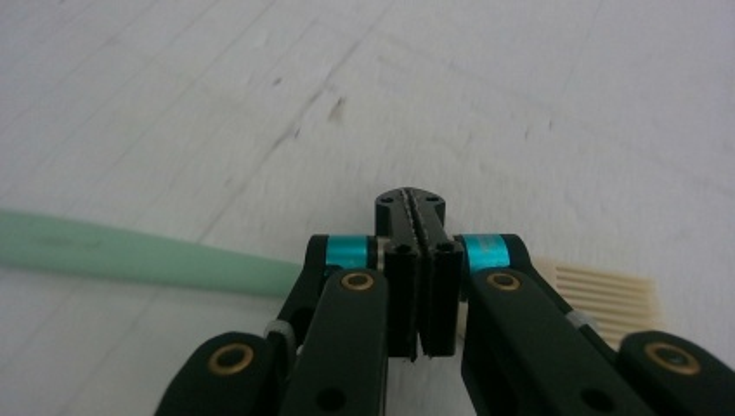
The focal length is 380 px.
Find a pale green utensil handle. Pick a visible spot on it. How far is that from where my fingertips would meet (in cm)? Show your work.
Where the fingertips would meet: pixel (397, 229), depth ≈ 11.2 cm
Pale green utensil handle: pixel (47, 243), depth ≈ 10.8 cm
Forward = object depth − fingertip depth = 10.8 − 11.2 = -0.4 cm
Right of the fingertips ≈ -10.1 cm
Down from the fingertips ≈ 0.4 cm
Total distance = √(forward² + right² + down²) = √((-0.4)² + (-10.1)² + 0.4²) = 10.1 cm
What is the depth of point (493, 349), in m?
0.061
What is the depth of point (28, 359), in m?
0.096
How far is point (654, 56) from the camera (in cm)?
14.7
